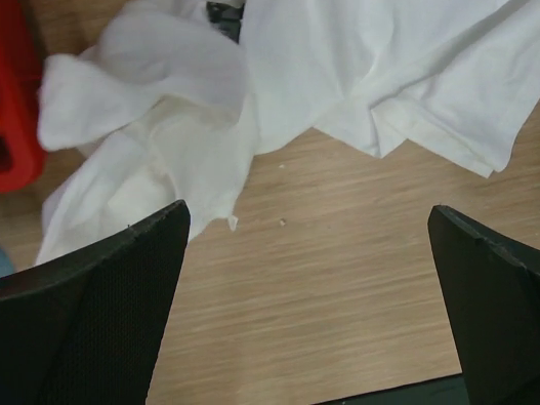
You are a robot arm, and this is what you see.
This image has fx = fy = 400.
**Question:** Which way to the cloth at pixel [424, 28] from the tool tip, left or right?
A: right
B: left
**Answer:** A

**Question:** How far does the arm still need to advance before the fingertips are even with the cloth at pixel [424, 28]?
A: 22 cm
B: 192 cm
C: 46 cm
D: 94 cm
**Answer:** A

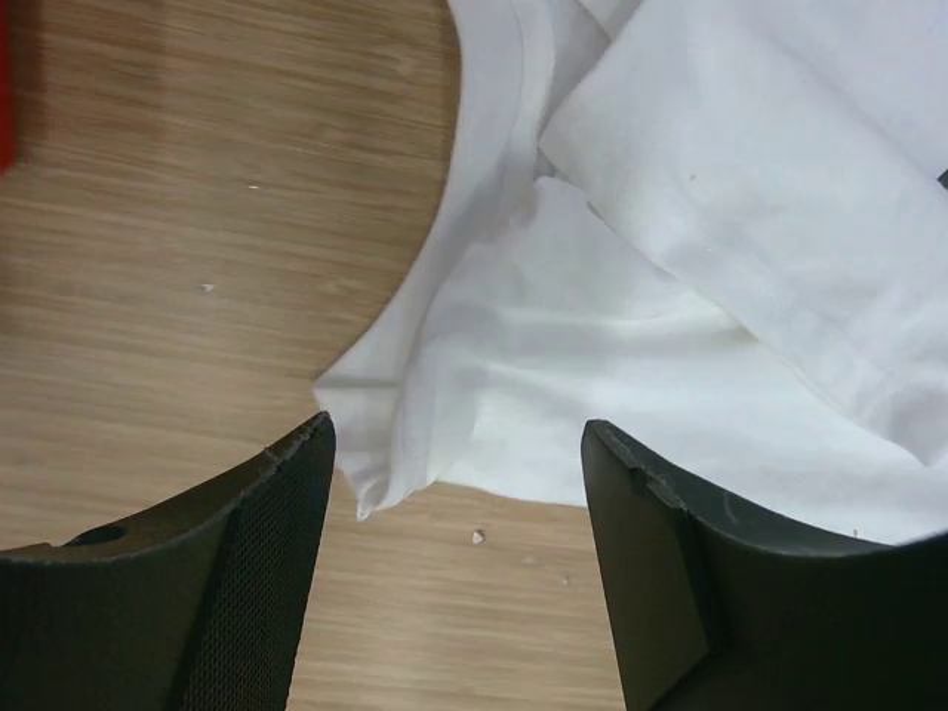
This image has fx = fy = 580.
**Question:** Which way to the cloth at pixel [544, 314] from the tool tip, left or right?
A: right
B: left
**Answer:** A

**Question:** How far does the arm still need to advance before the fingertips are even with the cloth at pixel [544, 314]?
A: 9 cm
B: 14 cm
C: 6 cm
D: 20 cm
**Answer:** C

